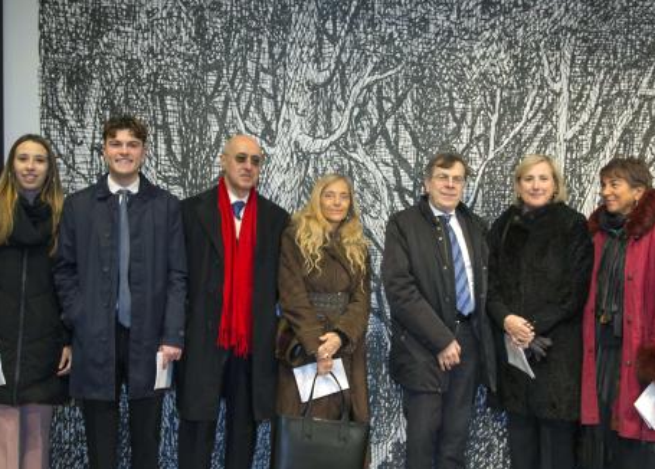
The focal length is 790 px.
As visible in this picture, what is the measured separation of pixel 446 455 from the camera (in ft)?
12.1

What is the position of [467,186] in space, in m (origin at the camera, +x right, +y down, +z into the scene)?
(0.72, -0.25, 4.08)

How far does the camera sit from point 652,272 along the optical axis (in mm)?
3264

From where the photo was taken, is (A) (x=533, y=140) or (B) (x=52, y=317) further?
(A) (x=533, y=140)

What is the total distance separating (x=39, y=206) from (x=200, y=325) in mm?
828

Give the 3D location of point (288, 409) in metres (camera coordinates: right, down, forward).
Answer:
(-0.17, 0.79, 3.56)

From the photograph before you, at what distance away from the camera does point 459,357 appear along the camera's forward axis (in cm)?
361

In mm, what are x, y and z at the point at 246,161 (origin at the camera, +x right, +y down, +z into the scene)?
(-359, -324, 3597)

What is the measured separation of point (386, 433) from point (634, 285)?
1.49 m

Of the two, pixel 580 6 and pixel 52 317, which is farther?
pixel 580 6

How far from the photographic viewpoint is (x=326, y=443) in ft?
11.0

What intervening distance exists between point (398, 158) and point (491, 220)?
0.58 metres

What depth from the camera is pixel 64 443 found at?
406cm

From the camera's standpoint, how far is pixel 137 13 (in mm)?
4092

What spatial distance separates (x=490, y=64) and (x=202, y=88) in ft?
4.84

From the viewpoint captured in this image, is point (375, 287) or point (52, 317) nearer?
point (52, 317)

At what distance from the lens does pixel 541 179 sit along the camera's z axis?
357 centimetres

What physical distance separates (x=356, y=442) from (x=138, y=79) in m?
2.11

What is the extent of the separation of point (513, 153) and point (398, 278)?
1.00 metres

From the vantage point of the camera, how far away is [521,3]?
13.4ft

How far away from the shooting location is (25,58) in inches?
161
